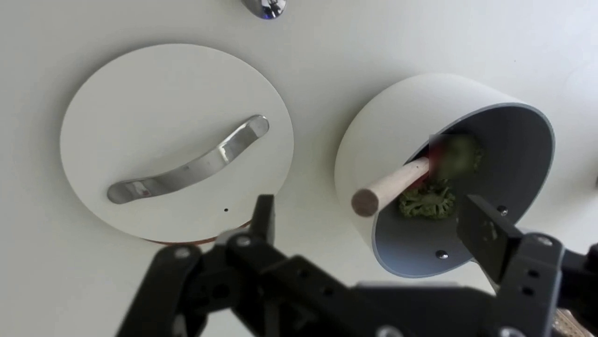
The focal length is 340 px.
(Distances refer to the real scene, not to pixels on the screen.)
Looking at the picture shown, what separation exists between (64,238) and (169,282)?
0.324 meters

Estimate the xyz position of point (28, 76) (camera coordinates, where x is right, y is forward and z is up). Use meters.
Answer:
(-0.208, 0.262, 0.071)

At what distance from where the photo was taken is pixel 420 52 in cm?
36.5

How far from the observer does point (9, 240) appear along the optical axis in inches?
12.88

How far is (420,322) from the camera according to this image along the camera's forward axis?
0.083m

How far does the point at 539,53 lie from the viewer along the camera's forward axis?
427 mm

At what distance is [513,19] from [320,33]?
23.3cm

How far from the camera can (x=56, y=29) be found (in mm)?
252

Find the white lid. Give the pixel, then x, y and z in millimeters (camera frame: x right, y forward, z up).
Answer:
(176,138), at (-114, 314, 28)

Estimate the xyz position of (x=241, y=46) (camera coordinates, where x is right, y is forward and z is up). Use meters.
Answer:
(-0.053, 0.300, 0.107)

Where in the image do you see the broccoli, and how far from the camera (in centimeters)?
(427, 201), 42.9 centimeters

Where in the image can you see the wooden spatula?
[397, 184]

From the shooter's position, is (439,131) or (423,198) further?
(423,198)

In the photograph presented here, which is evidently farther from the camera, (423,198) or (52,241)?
(423,198)

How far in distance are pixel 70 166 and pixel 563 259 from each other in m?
0.341

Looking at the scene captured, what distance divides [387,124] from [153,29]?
0.689 ft

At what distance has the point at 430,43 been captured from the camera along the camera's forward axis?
36.3 centimetres

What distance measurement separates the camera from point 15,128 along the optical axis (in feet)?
0.912

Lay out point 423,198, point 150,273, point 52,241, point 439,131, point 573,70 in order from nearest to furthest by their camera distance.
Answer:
1. point 150,273
2. point 439,131
3. point 52,241
4. point 423,198
5. point 573,70

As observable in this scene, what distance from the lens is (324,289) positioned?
0.085 metres
